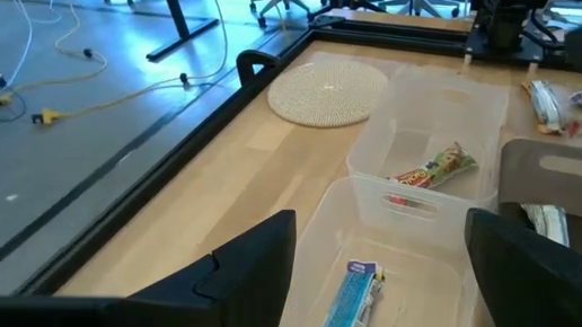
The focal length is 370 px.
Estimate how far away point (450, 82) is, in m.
0.461
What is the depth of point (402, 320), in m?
0.318
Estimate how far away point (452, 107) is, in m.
0.477
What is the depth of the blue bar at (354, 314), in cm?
31.3
